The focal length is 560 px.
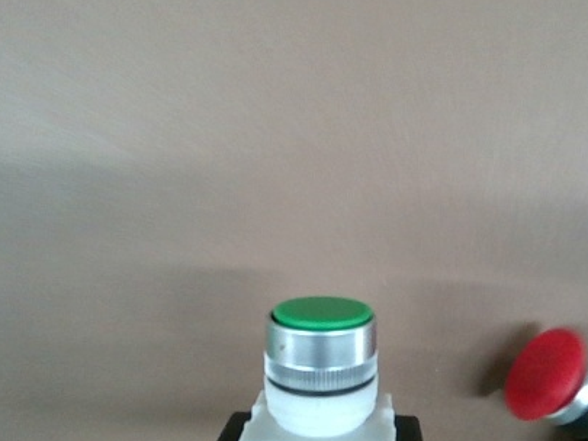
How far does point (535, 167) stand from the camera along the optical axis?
0.703 feet

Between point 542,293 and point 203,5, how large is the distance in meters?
0.174

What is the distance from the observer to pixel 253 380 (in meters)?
0.232

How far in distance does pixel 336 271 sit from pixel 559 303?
9.2cm

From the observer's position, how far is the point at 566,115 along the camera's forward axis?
21.1 centimetres

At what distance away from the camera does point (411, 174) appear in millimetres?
219

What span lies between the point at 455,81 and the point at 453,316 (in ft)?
0.305

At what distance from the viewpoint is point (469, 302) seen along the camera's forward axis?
0.221m

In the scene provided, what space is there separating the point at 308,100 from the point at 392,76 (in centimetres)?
3.4

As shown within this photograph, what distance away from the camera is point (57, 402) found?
0.790 ft

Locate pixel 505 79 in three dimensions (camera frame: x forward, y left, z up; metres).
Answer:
(0.213, -0.082, 0.055)

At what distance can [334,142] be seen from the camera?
221 millimetres

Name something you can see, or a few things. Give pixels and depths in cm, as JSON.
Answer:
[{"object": "green-capped button", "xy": [321, 398], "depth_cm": 12.6}]

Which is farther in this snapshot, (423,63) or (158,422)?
(158,422)

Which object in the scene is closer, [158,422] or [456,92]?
[456,92]

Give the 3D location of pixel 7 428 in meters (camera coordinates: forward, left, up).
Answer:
(0.244, 0.119, -0.088)

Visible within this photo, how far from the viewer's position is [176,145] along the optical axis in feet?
0.747
